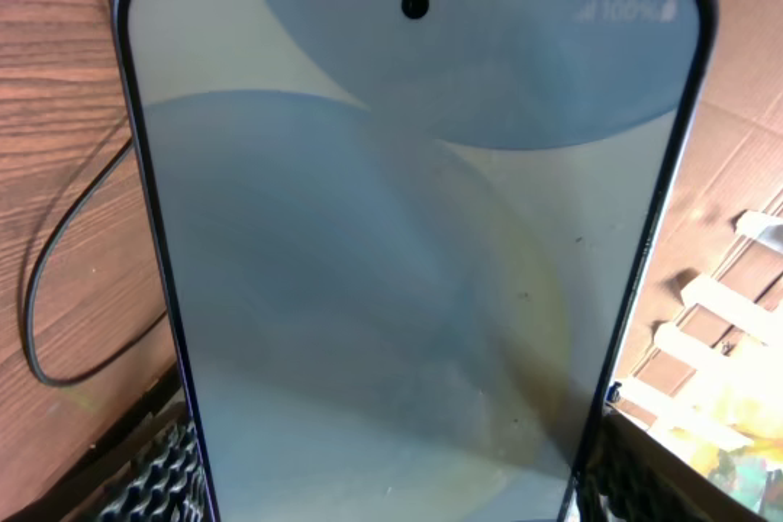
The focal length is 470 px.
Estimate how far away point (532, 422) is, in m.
0.084
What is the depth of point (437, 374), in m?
0.082
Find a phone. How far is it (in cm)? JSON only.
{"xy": [408, 151], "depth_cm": 6.7}
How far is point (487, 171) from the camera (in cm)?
6.7
